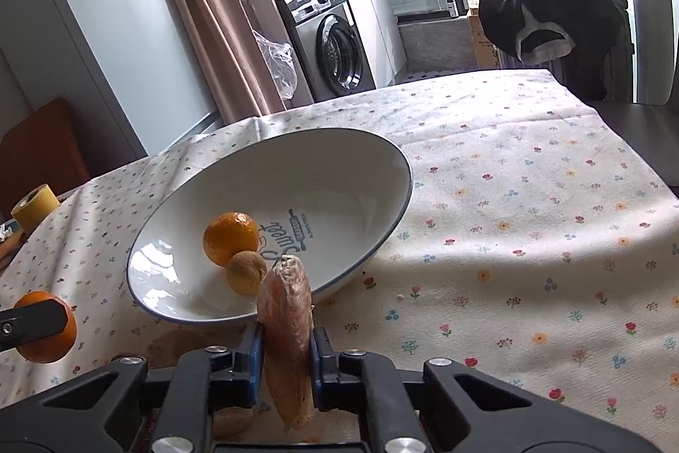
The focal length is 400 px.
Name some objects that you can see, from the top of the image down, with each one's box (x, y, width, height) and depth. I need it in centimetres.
white bowl: [127, 128, 285, 197]; 29.8 cm
yellow tape roll: [11, 184, 49, 51]; 52.5 cm
yellow fruit: [225, 251, 42, 45]; 23.7 cm

